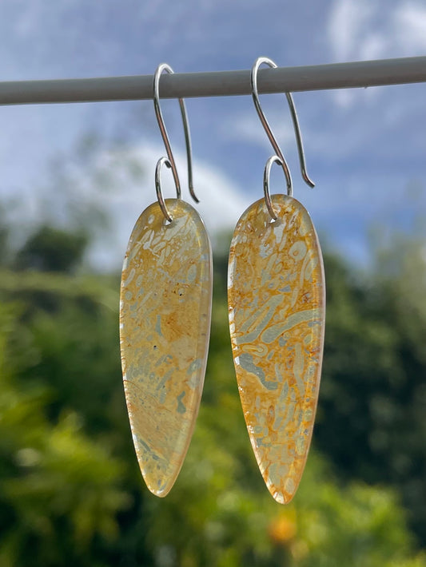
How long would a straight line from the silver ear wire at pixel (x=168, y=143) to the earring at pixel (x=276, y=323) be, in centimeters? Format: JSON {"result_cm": 2.8}
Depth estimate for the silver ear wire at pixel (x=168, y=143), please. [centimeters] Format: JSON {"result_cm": 12.4}
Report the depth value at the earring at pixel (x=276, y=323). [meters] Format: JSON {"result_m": 0.121}
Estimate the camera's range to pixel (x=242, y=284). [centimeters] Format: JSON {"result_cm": 12.4}
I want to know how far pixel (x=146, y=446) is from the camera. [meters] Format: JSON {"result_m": 0.126}
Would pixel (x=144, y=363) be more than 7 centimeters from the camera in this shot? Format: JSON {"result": true}
